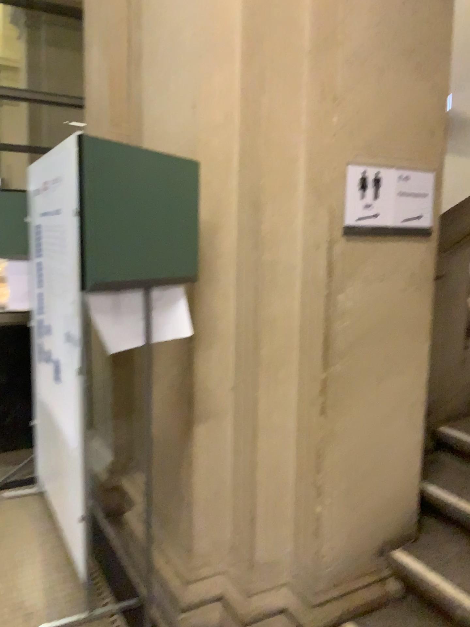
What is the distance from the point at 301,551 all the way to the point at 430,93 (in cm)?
179

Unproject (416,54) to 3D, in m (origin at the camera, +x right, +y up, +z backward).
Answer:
(0.65, 0.93, -1.89)

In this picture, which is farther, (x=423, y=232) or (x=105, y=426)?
(x=105, y=426)

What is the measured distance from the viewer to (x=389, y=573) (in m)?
2.10

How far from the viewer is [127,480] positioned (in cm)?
293

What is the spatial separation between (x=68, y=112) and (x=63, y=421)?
2494 mm

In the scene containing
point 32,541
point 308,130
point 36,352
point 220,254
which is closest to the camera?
point 308,130

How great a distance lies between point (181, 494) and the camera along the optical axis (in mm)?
2070

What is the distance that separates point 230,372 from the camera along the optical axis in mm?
2068

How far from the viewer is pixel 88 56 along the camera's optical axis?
2.88 meters

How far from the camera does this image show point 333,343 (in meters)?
1.87

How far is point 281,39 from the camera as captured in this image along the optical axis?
1793 mm

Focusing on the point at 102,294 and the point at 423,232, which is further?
the point at 423,232

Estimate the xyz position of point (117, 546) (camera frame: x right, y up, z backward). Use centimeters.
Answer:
(-59, -116, -259)

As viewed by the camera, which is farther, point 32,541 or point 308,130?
point 32,541

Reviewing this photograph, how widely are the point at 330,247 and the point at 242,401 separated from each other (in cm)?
66

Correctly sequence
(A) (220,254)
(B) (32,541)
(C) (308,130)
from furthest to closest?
(B) (32,541) > (A) (220,254) > (C) (308,130)

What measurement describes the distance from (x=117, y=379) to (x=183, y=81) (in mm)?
1669

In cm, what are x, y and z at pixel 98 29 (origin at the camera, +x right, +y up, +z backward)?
(-74, 151, -281)

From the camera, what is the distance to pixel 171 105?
6.56 ft

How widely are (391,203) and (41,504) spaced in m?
2.55

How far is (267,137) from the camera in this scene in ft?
5.94

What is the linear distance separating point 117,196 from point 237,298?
2.20ft
